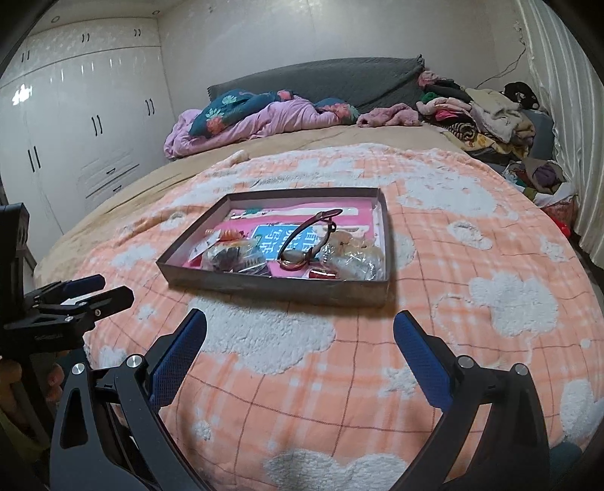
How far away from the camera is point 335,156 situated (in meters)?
0.714

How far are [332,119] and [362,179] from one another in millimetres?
1126

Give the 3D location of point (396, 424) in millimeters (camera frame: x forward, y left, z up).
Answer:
(128, -74, -135)

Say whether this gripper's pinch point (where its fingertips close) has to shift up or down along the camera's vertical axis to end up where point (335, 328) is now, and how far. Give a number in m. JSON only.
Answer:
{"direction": "down", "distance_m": 0.043}

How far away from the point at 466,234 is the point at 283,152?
81.7 cm

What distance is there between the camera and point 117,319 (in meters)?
0.260

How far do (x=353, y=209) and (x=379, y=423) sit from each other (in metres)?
0.332

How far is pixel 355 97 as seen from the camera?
66.22 inches

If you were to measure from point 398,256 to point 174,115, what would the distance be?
326.8 cm

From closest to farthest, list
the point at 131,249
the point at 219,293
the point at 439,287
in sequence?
1. the point at 439,287
2. the point at 219,293
3. the point at 131,249

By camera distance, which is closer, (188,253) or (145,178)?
(188,253)

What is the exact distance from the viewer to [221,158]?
1104 mm

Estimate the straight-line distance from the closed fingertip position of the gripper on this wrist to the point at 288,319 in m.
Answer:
0.116

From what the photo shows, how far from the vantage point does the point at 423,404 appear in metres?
0.133

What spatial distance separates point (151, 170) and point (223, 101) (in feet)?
4.786

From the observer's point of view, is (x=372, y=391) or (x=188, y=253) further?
(x=188, y=253)

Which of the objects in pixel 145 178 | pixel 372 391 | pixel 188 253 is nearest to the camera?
pixel 372 391

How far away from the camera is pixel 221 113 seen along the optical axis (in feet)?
4.475

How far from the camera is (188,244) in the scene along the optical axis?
0.352 meters

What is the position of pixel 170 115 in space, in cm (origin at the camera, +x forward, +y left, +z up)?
(231.1, 168.7, 173.3)

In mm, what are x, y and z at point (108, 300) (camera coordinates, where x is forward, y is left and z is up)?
(126, 143, -39)

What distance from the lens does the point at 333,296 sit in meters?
0.225

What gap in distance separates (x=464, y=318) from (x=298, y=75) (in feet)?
7.463

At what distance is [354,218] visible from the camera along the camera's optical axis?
37.0cm

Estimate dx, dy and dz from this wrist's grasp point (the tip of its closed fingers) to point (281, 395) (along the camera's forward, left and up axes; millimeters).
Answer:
(39, 17, -89)

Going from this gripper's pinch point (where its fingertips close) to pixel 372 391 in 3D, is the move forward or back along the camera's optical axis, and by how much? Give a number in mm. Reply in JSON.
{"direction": "forward", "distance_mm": 27}
